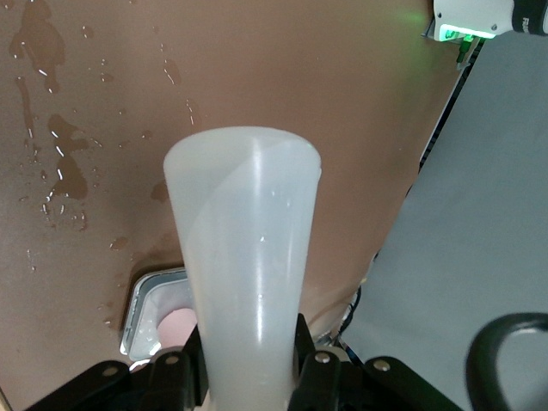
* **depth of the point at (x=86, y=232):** 35.3 centimeters
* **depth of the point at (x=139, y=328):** 43.1 centimeters
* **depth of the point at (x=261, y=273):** 12.3 centimeters
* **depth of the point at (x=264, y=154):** 12.4 centimeters
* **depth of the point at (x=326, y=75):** 44.3 centimeters
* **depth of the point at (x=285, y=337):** 13.1 centimeters
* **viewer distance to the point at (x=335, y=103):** 48.5 centimeters
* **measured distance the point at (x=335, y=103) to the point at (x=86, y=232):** 36.3 centimeters
